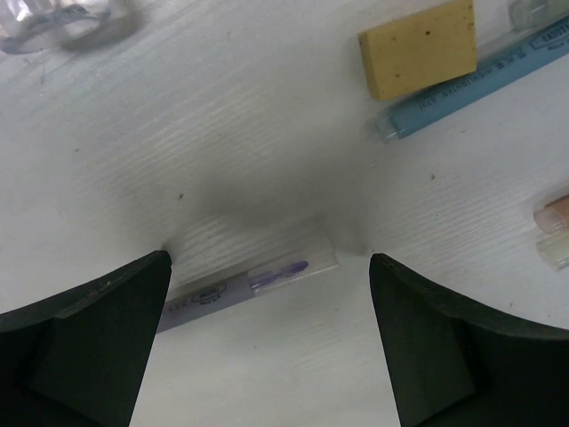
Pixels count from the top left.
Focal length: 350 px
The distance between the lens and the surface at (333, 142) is 5.1 in.
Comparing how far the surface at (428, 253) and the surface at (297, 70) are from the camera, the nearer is the surface at (297, 70).
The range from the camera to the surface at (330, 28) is 4.4 in.
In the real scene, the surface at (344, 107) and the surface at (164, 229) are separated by 3.4 in, point to point.
